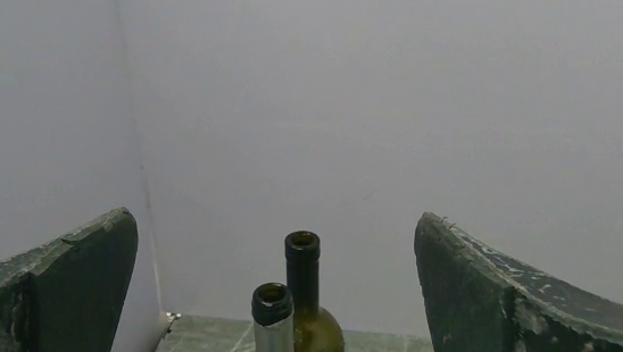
Could you tell me how far apart point (263, 28) and point (389, 298) really are? Give it in cm. Number only.
Answer:
40.9
Estimate depth: point (299, 344). Give it in cm. Number only.
Answer:
41.9
Estimate how far from the lens point (263, 28) is. Give it in cm. Number only.
Answer:
59.1
Point (389, 298) — depth? Give it in cm. Number only.
Answer:
70.8
At what distance from the camera does point (462, 278) appear? Give it in cm. Number only.
Answer:
10.9
How much distance separates the camera from point (111, 292)? Give it in cm. Number only.
Answer:
12.9
What's the z-distance of point (332, 328) from the camera? Give it in cm. Number only.
Answer:
43.9
